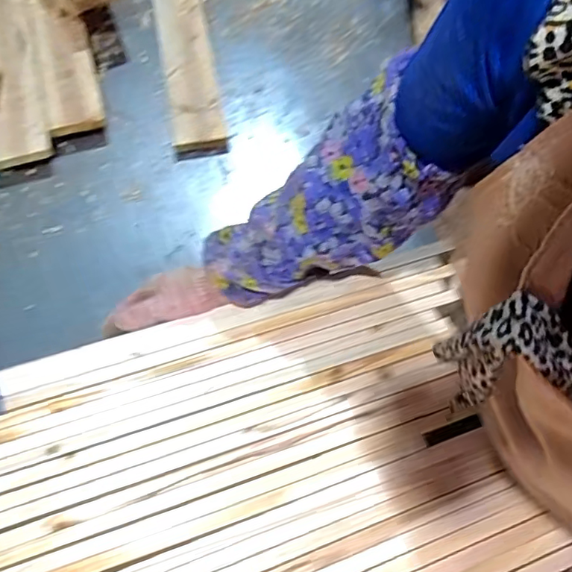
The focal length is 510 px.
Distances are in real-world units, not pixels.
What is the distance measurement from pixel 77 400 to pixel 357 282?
31.5 cm

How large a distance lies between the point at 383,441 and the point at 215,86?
1.956ft

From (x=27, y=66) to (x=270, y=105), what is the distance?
1.198 ft

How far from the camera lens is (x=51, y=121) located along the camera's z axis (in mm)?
759

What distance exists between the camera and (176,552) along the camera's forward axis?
1.381 feet

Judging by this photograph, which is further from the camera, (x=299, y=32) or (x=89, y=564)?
(x=299, y=32)

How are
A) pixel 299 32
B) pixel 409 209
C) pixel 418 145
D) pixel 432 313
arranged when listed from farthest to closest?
pixel 299 32, pixel 432 313, pixel 409 209, pixel 418 145

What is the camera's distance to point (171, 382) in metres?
0.503

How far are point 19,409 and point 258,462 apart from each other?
0.243 meters

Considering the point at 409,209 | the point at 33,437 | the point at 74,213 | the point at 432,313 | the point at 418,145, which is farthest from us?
the point at 74,213

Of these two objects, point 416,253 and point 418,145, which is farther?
point 416,253

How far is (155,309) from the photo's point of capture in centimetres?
53.3

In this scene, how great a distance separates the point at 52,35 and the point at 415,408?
0.782 metres

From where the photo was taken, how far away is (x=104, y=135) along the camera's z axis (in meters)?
0.783

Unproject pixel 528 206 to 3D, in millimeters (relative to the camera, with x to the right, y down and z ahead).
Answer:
(123, -39, 269)

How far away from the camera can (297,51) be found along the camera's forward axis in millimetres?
872

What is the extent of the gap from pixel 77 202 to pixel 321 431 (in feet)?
1.546

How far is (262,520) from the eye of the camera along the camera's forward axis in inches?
17.12

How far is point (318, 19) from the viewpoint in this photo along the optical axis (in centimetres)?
90.4

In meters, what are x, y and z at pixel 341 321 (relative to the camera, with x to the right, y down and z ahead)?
(0.059, 0.039, 0.541)

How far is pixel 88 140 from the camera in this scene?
2.534 feet

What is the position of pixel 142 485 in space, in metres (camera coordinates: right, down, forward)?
(-0.133, 0.186, 0.450)

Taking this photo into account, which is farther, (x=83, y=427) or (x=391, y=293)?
(x=391, y=293)
